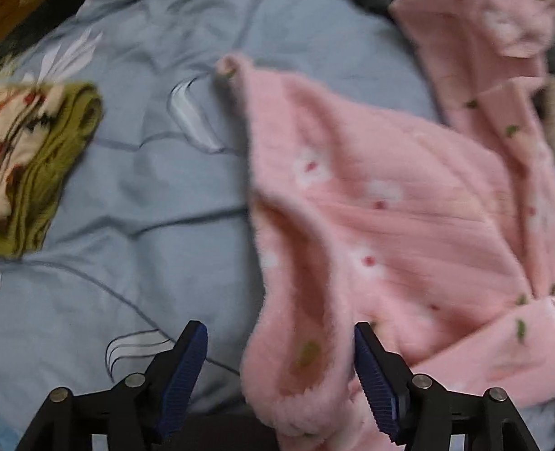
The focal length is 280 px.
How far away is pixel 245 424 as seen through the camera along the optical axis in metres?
0.15

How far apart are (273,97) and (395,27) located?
237 mm

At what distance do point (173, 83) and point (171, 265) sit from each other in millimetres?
170

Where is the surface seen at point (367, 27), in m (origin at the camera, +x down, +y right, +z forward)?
(-0.244, 0.108, 0.264)

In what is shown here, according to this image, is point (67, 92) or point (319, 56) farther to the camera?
point (319, 56)

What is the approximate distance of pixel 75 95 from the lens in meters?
0.20

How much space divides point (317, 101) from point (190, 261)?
142 mm

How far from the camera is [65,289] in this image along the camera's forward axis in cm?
17.8

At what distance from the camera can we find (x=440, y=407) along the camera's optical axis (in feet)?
0.18

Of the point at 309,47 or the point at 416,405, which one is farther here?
the point at 309,47

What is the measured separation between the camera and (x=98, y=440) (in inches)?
5.46

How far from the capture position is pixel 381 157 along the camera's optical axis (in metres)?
0.16

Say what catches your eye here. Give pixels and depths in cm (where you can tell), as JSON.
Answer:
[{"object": "blue flowered bedspread", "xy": [125, 186], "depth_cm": 20.9}, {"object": "pink fleece garment", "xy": [384, 214]}]

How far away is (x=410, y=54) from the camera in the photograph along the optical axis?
0.25 meters

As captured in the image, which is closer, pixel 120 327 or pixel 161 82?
pixel 120 327

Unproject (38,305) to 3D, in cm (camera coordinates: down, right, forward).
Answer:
(6.4, -21.0, 17.0)

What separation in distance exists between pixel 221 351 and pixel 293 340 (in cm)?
6.8

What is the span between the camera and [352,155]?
165 millimetres
